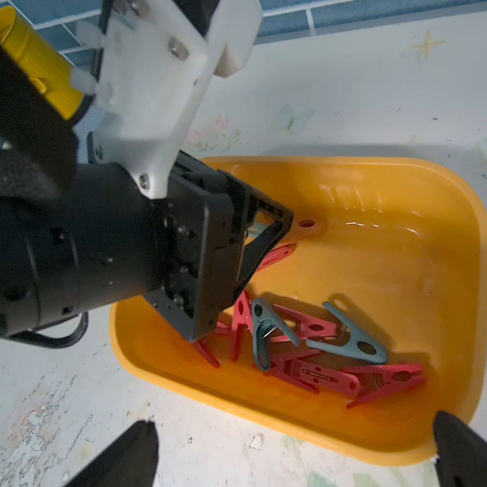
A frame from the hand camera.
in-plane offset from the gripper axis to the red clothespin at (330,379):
0.030 metres to the right, 0.073 metres down
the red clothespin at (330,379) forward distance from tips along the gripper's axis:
0.089 metres
